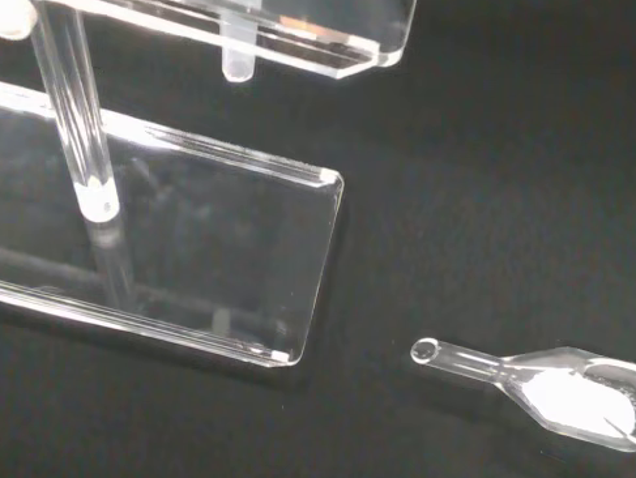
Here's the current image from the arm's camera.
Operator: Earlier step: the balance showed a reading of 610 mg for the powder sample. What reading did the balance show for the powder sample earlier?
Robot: The balance showed 610 mg.
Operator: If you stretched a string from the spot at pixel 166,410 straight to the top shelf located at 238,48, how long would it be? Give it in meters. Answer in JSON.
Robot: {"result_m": 0.179}
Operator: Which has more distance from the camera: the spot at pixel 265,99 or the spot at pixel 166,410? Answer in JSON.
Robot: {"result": "spot at pixel 265,99"}
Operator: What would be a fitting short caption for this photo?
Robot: Clear labware on a dark surface
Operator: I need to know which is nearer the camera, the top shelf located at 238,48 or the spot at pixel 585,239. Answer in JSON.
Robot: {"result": "top shelf located at 238,48"}
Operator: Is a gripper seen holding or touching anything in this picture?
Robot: No gripper can be made out in the picture, so nothing is seen being held.
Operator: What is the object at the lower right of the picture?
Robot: A clear glass vessel with a narrow neck
